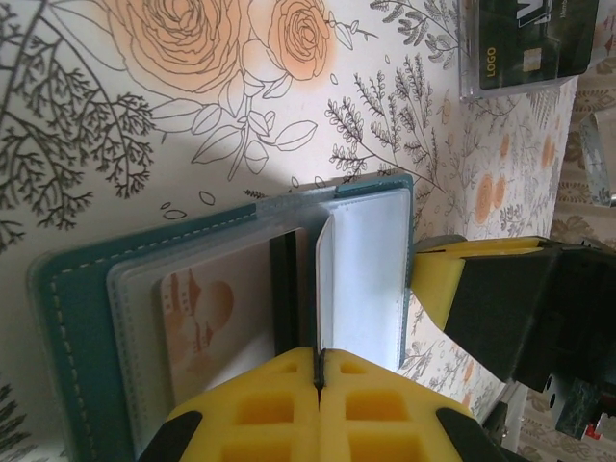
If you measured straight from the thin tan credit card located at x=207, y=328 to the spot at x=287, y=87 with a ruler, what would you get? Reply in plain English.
Going straight from the thin tan credit card located at x=207, y=328 to the spot at x=287, y=87 covers 7.6 cm.
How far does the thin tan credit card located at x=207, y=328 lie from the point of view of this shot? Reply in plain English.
The z-distance from the camera to the thin tan credit card located at x=207, y=328 is 9.9 cm.
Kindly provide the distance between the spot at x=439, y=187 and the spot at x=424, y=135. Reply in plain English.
distance from the spot at x=439, y=187 to the spot at x=424, y=135 is roughly 3.9 cm
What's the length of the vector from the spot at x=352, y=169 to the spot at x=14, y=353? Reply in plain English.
The actual distance between the spot at x=352, y=169 and the spot at x=14, y=353 is close to 11.9 cm.
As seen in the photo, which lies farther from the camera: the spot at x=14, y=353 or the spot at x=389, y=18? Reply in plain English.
In this photo, of the spot at x=14, y=353 and the spot at x=389, y=18, the more distant one is the spot at x=389, y=18.
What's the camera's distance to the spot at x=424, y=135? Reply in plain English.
The distance between the lens and the spot at x=424, y=135 is 19.5 cm.
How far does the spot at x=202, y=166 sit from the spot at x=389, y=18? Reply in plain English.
Taking depth into account, the spot at x=389, y=18 and the spot at x=202, y=166 are 10.7 cm apart.
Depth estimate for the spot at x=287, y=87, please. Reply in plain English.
The distance between the lens and the spot at x=287, y=87 is 11.8 cm.
